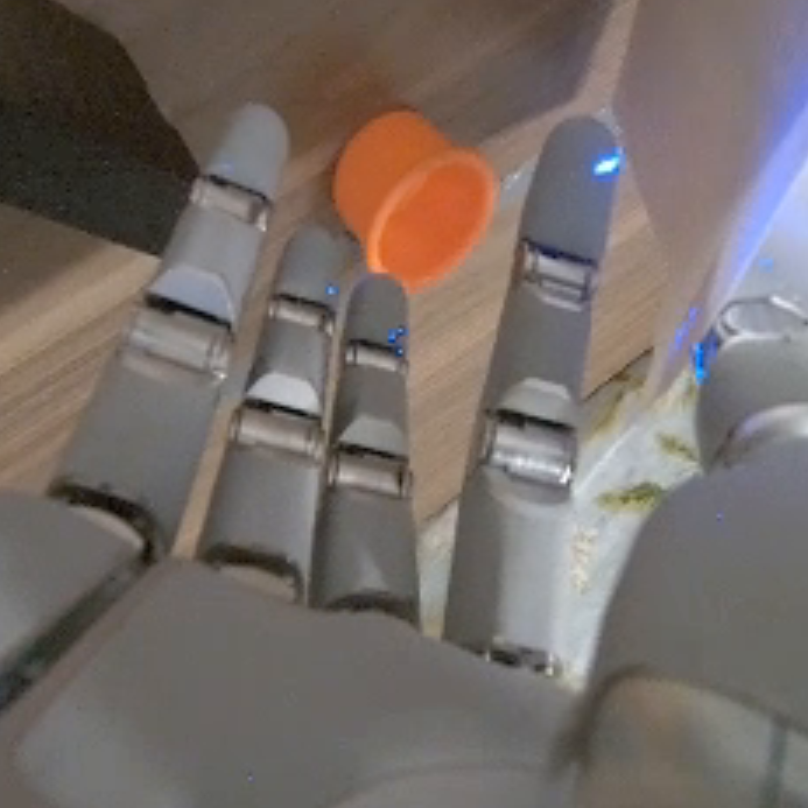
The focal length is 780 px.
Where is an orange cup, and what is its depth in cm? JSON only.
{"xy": [410, 183], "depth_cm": 27.8}
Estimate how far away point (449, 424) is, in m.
0.503
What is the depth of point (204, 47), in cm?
23.5
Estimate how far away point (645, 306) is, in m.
0.561
